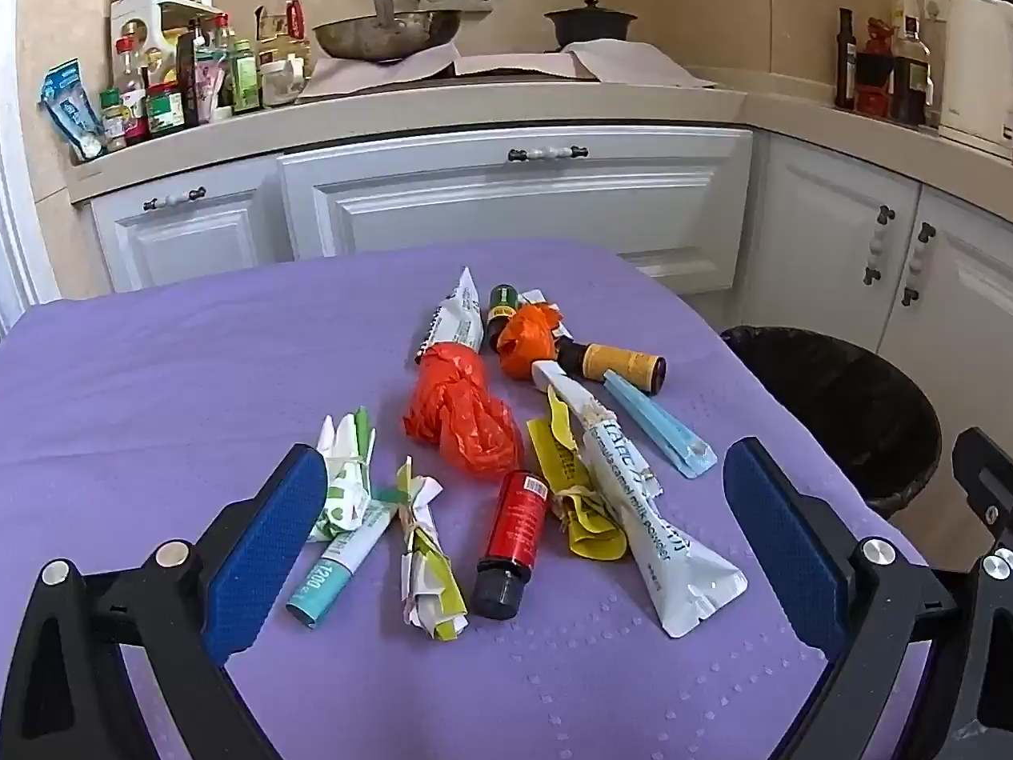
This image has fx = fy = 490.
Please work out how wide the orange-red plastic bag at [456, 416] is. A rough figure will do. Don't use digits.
five centimetres
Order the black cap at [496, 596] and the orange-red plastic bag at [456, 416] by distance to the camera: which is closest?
the black cap
